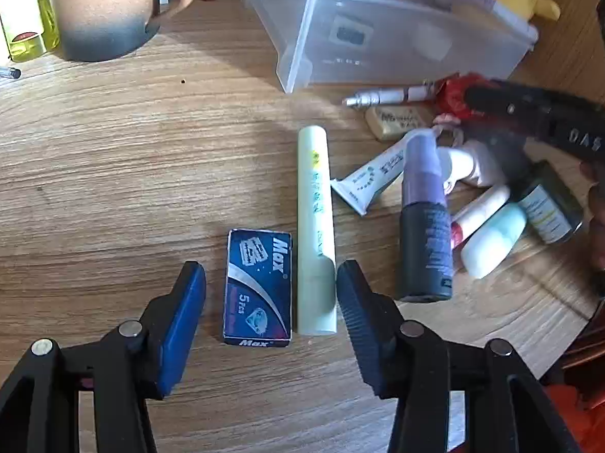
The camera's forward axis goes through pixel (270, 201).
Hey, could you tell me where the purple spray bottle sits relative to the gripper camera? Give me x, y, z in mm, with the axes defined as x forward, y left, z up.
(130, -68, -12)
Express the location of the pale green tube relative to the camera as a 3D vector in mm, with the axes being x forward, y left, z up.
(130, -18, -18)
